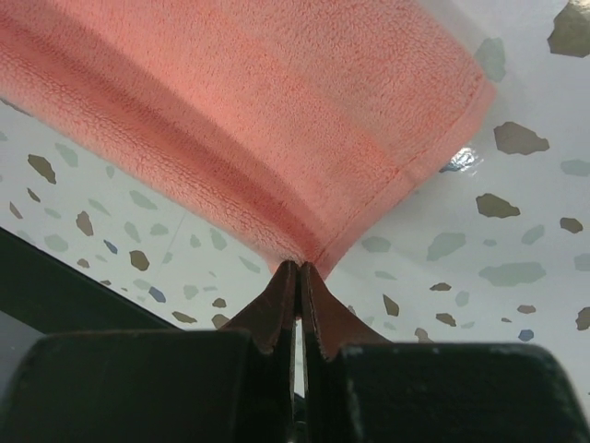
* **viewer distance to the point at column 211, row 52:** 0.145 metres
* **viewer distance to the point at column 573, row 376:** 0.204 metres
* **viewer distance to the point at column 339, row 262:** 0.197 metres
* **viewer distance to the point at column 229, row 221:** 0.143 metres
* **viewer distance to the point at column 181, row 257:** 0.227 metres
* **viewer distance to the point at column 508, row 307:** 0.187 metres
